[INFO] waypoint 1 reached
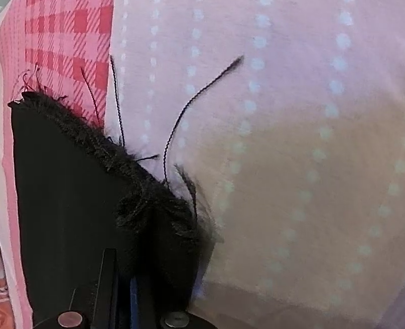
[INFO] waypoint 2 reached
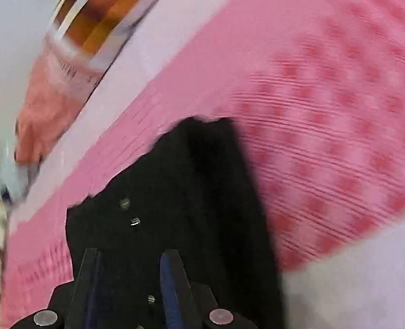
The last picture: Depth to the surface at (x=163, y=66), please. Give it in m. 0.377 m.
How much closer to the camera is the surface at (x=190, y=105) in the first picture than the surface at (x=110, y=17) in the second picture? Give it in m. 0.387 m.
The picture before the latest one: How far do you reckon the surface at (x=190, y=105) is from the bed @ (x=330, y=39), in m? 0.047 m.
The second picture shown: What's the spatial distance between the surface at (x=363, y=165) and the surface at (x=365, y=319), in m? 0.083 m.
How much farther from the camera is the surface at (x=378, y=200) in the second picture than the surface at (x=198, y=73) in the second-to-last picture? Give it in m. 0.059 m.
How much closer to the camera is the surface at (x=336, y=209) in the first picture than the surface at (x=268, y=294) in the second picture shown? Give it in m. 0.090 m.
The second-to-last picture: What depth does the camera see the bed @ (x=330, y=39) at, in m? 0.063 m.
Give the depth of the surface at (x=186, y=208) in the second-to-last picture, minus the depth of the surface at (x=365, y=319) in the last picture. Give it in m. -0.027 m.
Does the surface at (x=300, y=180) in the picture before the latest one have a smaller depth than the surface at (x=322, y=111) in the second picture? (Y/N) Y.
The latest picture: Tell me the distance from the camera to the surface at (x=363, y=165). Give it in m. 0.162 m.
